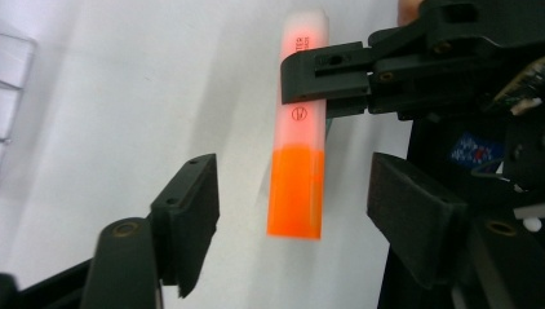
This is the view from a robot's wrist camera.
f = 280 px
### Which is at less depth: the orange highlighter near (297, 128) or point (323, 255)?
A) the orange highlighter near (297, 128)
B) point (323, 255)
A) the orange highlighter near (297, 128)

### Check: point (341, 75) nearer than 280 mm to camera?
A) No
B) Yes
B) Yes

### I'm trying to tell which is farther from the camera, point (234, 105) or point (513, 71).
A) point (234, 105)
B) point (513, 71)
A) point (234, 105)

### How distant is point (513, 71) from the orange highlighter near (297, 128)?
A) 797 mm
B) 89 mm
C) 384 mm
D) 185 mm
B) 89 mm

### Point (429, 43) is how far from the camera?
A) 196 mm
B) 391 mm
C) 98 mm
C) 98 mm

### Now find how far point (236, 287) is from point (341, 75).
A) 373 mm
B) 180 mm
B) 180 mm

